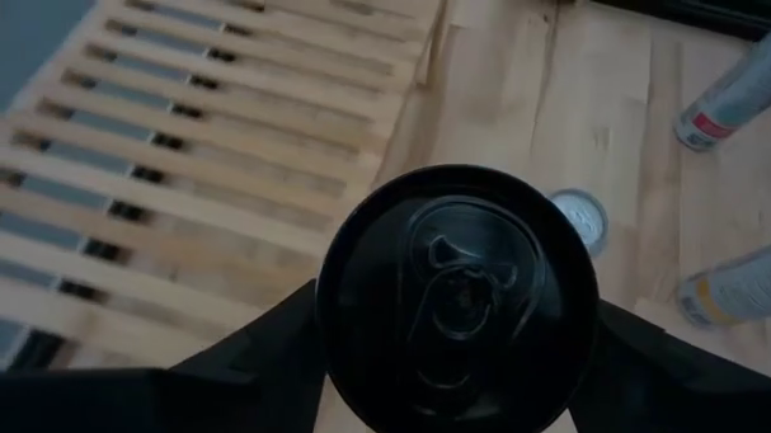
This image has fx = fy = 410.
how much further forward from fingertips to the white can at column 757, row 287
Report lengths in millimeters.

207 millimeters

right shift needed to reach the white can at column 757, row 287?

yes

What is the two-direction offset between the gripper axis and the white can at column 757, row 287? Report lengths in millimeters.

right: 279 millimeters, down: 103 millimeters

